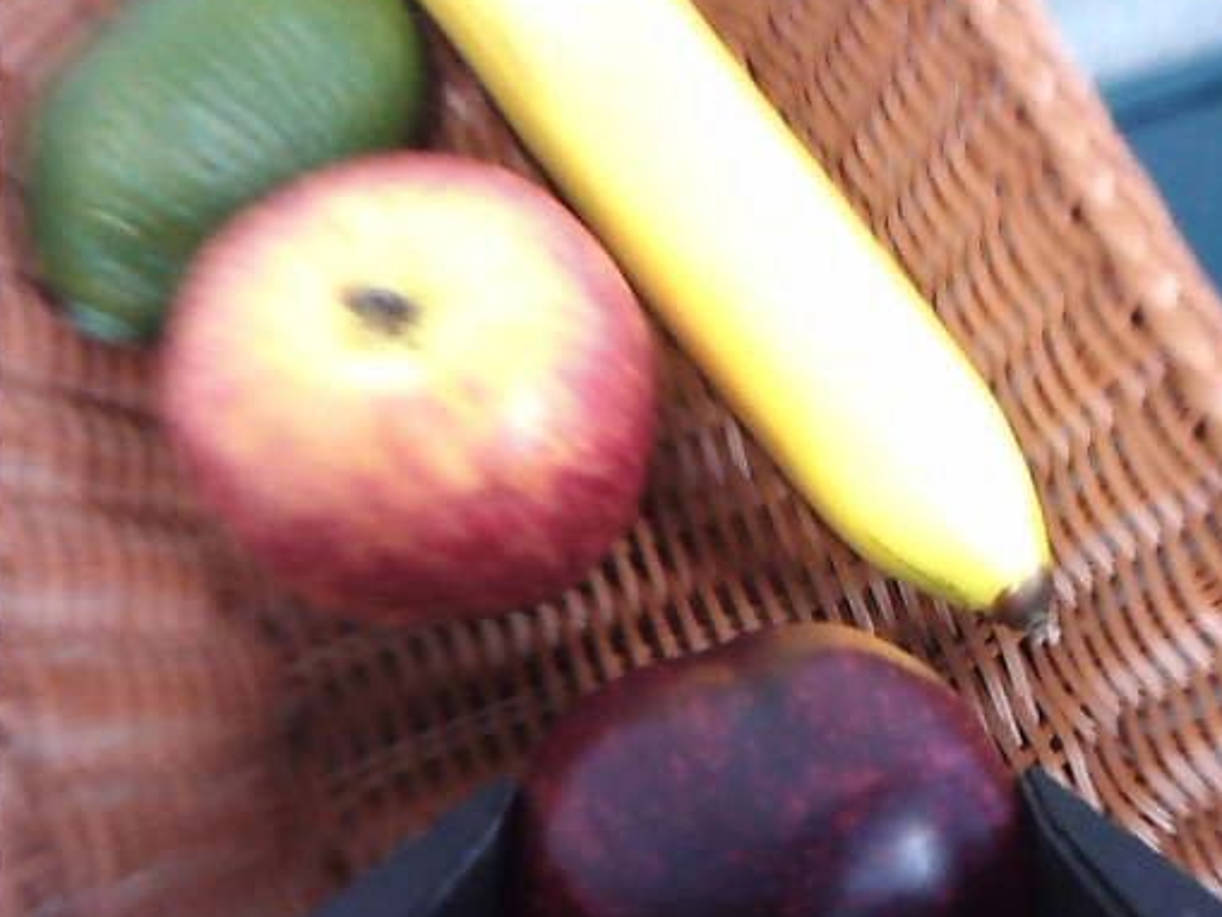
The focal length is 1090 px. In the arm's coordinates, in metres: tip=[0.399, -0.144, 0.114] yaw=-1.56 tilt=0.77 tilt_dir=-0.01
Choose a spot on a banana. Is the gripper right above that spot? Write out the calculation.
Banana: at (755, 303)
Going straight down, the gripper lands at: (780, 806)
Gap right in the image ≈ -0.002 m
Gap up in the image ≈ 0.087 m
Image right, in the arm's axes = (cos(yaw), sin(yaw)) = (cos(-1.56), sin(-1.56)) = (0.011, -1.000)
Image up, in the arm's axes = (-sin(yaw), cos(yaw)) = (1.000, 0.011)
Move = gap right * image right + gap up * image up = -0.002 * (0.011, -1.000) + 0.087 * (1.000, 0.011) = (0.087, 0.003) m
New position = tip + move = (0.399, -0.144) + (0.087, 0.003) = (0.486, -0.141) m
Distance to move = sqrt(0.087^2 + 0.003^2) = 0.087 m
Lined up (within 0.02 m)? 0.087 >= 0.02, so no
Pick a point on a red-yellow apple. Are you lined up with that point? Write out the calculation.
Red-yellow apple: at (406, 375)
Going straight down, the gripper lands at: (780, 806)
Gap right in the image ≈ -0.048 m
Gap up in the image ≈ 0.057 m
Image right, in the arm's axes = (cos(yaw), sin(yaw)) = (cos(-1.56), sin(-1.56)) = (0.011, -1.000)
Image up, in the arm's axes = (-sin(yaw), cos(yaw)) = (1.000, 0.011)
Move = gap right * image right + gap up * image up = -0.048 * (0.011, -1.000) + 0.057 * (1.000, 0.011) = (0.056, 0.049) m
New position = tip + move = (0.399, -0.144) + (0.056, 0.049) = (0.455, -0.095) m
Distance to move = sqrt(0.056^2 + 0.049^2) = 0.074 m
Lined up (within 0.02 m)? 0.074 >= 0.02, so no
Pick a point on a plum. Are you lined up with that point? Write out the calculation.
Plum: at (776, 867)
Going straight down, the gripper lands at: (780, 806)
Gap right in the image ≈ -0.001 m
Gap up in the image ≈ -0.010 m
Image right, in the arm's axes = (cos(yaw), sin(yaw)) = (cos(-1.56), sin(-1.56)) = (0.011, -1.000)
Image up, in the arm's axes = (-sin(yaw), cos(yaw)) = (1.000, 0.011)
Move = gap right * image right + gap up * image up = -0.001 * (0.011, -1.000) + (-0.010) * (1.000, 0.011) = (-0.010, 0.001) m
New position = tip + move = (0.399, -0.144) + (-0.010, 0.001) = (0.389, -0.143) m
Distance to move = sqrt((-0.010)^2 + 0.001^2) = 0.010 m
Lined up (within 0.02 m)? 0.010 < 0.02, so yes
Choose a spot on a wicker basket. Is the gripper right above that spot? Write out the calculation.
Wicker basket: at (1187, 570)
Going straight down, the gripper lands at: (780, 806)
Gap right in the image ≈ 0.065 m
Gap up in the image ≈ 0.042 m
Image right, in the arm's axes = (cos(yaw), sin(yaw)) = (cos(-1.56), sin(-1.56)) = (0.011, -1.000)
Image up, in the arm's axes = (-sin(yaw), cos(yaw)) = (1.000, 0.011)
Move = gap right * image right + gap up * image up = 0.065 * (0.011, -1.000) + 0.042 * (1.000, 0.011) = (0.043, -0.065) m
New position = tip + move = (0.399, -0.144) + (0.043, -0.065) = (0.442, -0.209) m
Distance to move = sqrt(0.043^2 + (-0.065)^2) = 0.078 m
Lined up (within 0.02 m)? 0.078 >= 0.02, so no
